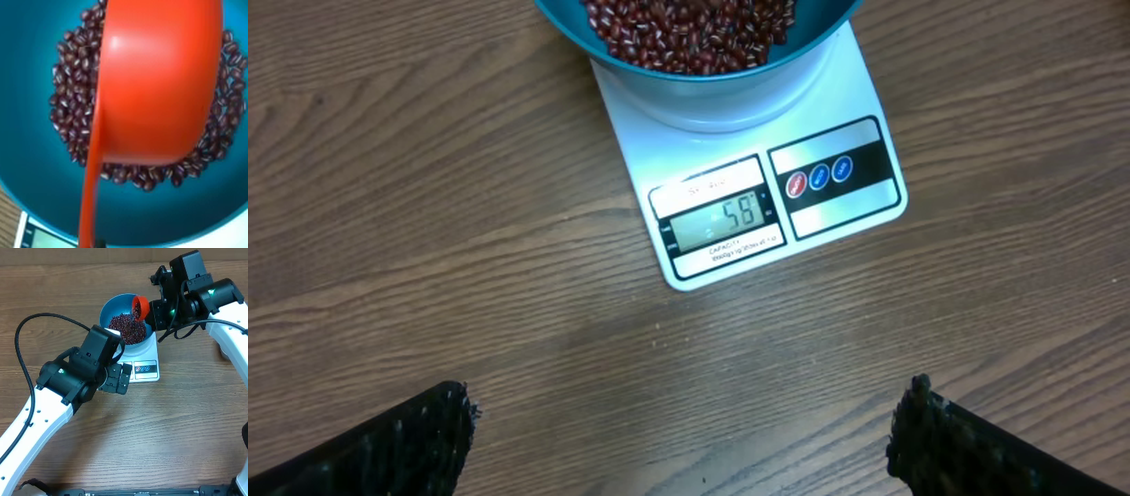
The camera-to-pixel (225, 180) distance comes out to 222 mm.
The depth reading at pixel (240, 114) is 233 mm.
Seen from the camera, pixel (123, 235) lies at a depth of 199 mm.
